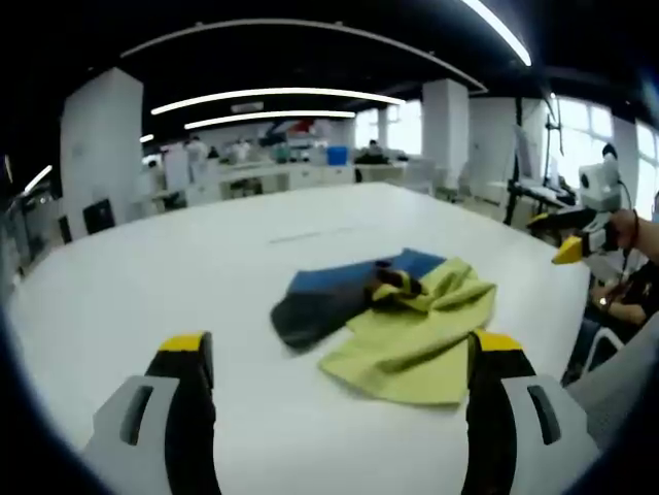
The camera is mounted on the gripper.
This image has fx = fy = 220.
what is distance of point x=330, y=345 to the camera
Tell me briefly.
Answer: Point x=330, y=345 lies at roughly 0.233m from the camera.
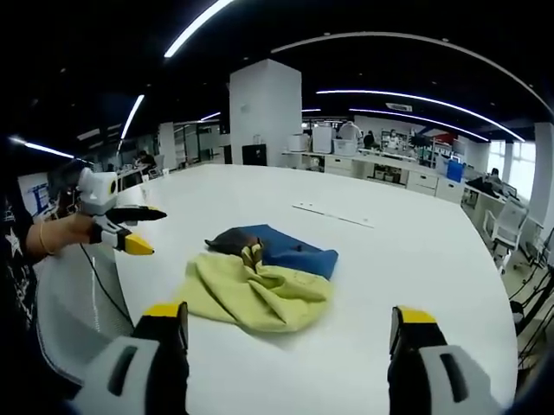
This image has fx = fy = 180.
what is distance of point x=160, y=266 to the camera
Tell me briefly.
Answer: Point x=160, y=266 lies at roughly 0.335m from the camera.
